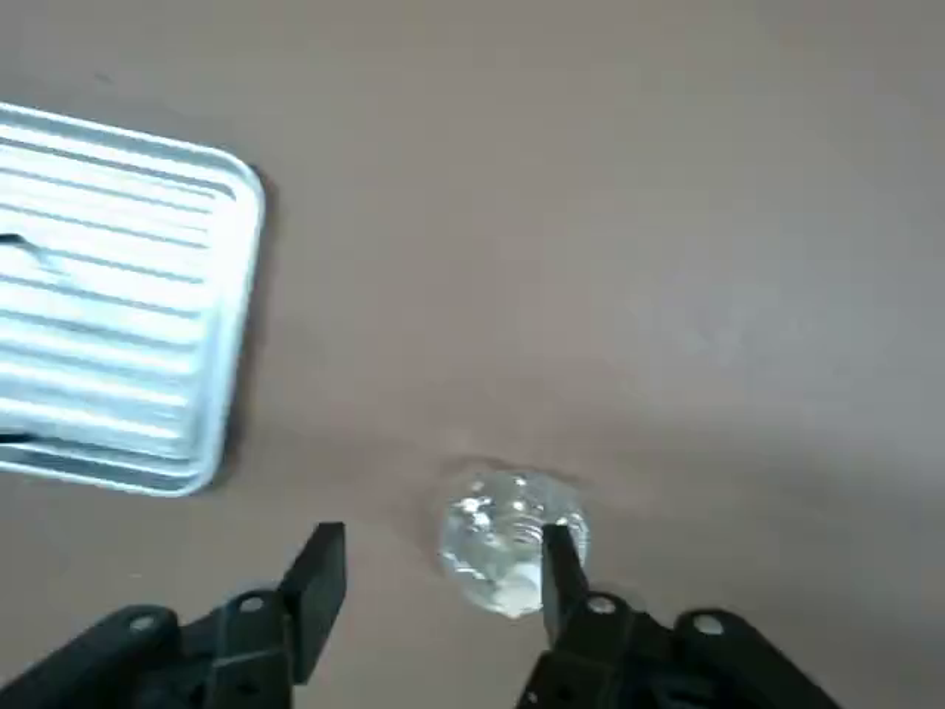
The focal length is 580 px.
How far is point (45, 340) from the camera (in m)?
0.327
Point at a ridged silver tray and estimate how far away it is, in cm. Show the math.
Location: (129, 229)
Edges: (79, 481), (136, 134)
Apparent span = √((136 − 79)² + (481 − 134)²) = 352 px
True span ≈ 19.9 cm
Depth = focal length × true span ÷ apparent span = 580 × 19.9 ÷ 352 = 32.8 cm
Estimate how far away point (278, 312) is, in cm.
33.2
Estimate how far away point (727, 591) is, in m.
0.355
